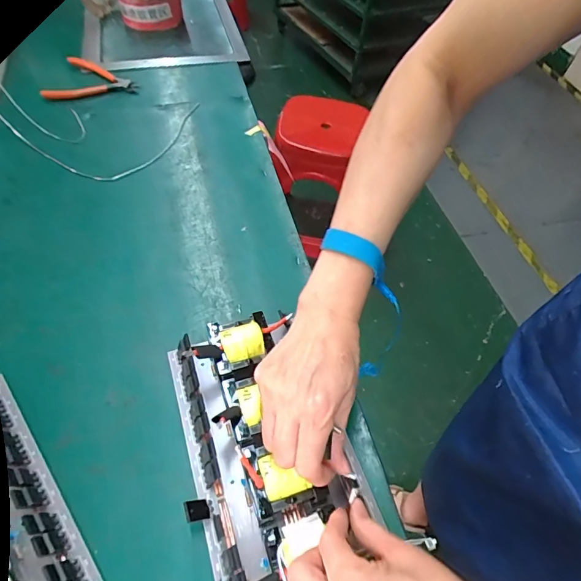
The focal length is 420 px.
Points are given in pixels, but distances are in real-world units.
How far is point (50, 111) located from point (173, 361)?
19.41 inches

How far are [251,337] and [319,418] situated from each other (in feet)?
0.410

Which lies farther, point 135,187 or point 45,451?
point 135,187

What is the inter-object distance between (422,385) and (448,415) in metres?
0.118

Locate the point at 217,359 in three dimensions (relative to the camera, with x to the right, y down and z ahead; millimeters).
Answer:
(-66, 63, 384)

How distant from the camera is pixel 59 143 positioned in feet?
2.012

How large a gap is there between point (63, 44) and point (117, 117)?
375mm

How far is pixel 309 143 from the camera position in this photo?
1.227 meters

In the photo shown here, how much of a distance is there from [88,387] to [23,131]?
440 mm

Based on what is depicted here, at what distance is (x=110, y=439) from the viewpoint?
37.5 cm

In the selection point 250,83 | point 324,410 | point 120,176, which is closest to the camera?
point 324,410

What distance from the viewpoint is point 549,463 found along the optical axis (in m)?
0.453

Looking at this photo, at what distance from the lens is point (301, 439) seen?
0.293 m

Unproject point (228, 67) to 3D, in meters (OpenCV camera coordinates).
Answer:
(-0.118, -0.423, 0.794)

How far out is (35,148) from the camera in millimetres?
606

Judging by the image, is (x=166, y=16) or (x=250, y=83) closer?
(x=166, y=16)

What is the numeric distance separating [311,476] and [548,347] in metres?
0.320

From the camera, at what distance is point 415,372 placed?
1.339m

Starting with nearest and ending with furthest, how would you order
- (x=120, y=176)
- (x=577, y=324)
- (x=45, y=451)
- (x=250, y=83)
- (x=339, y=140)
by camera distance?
1. (x=45, y=451)
2. (x=577, y=324)
3. (x=120, y=176)
4. (x=339, y=140)
5. (x=250, y=83)

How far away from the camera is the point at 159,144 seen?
623 mm

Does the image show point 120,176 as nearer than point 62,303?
No

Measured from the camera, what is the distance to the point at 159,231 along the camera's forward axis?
52.9 centimetres

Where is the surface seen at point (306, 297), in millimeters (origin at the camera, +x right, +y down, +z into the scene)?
(13, 6, 341)
